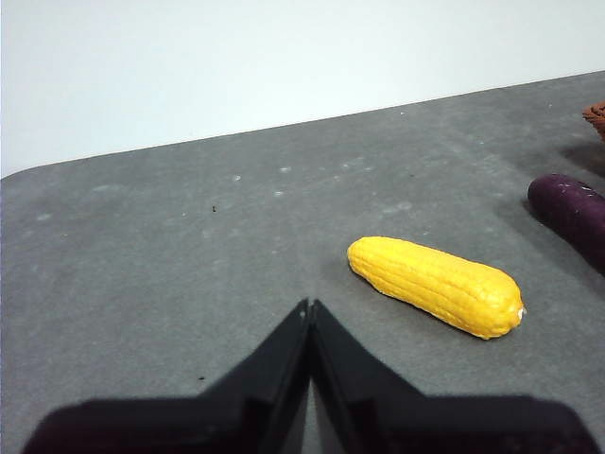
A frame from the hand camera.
How far is the corn cob at column 434, row 285 from me, looking through this camera?
A) 162 millimetres
B) 287 millimetres
B

What's the distance to the spot at pixel column 373, row 235 from the camera position?
A) 261 millimetres
B) 406 millimetres
B

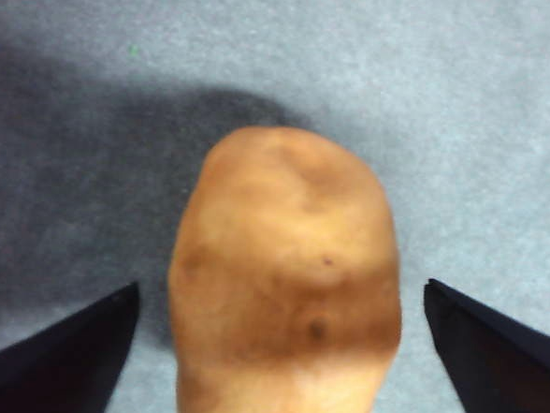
How far is the potato at column 285, row 284 from me, looking through this camera?
A) 92 millimetres
B) 47 millimetres
C) 24 millimetres
D) 180 millimetres
A

What's the distance to the spot at pixel column 237, row 32 from the camera position?
A) 185 millimetres
B) 130 millimetres
B

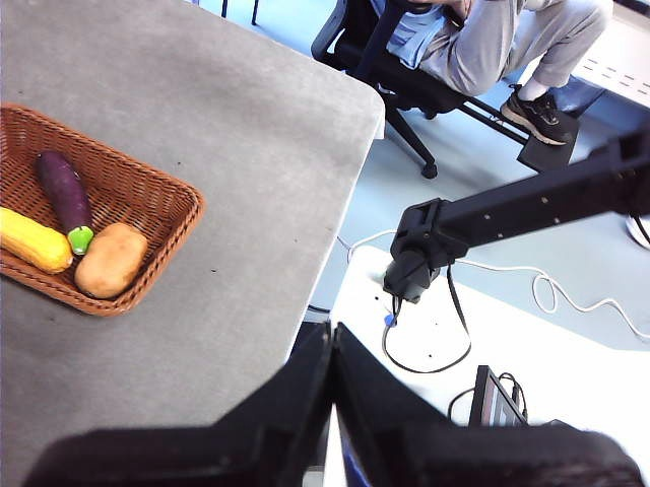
How far is the spot at pixel column 262, row 229 from me, looking through this camera?
A) 649 millimetres
B) 1288 millimetres
A

What's the distance to the seated person at column 477, row 41 from the camera position?
A) 944 millimetres
B) 3147 millimetres
C) 2107 millimetres
D) 1410 millimetres
D

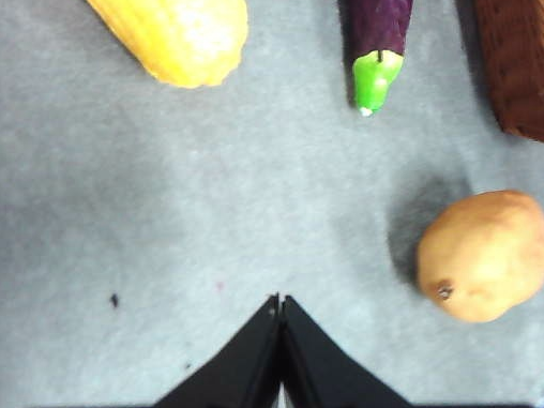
How far is the bare grey worktop at column 123, row 201 from me, looking through this camera?
A) 379 millimetres
B) 182 millimetres
B

What's the distance to the spot at pixel column 184, row 253 from the camera position?
A) 113 millimetres
B) 194 millimetres
B

